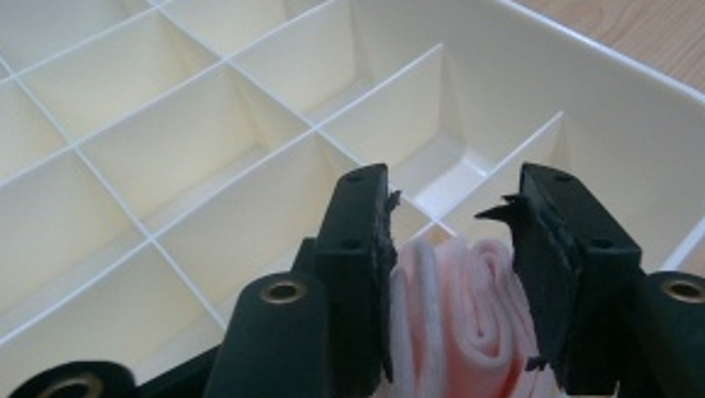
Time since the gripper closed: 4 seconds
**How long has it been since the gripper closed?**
It has been 4 seconds since the gripper closed.

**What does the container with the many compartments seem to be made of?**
It seems to be made of off-white plastic.

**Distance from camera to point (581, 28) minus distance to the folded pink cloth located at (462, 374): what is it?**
Depth difference is 19.0 cm.

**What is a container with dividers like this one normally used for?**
It is normally used for keeping small items sorted and separate.

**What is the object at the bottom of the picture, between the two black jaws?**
A folded pink cloth

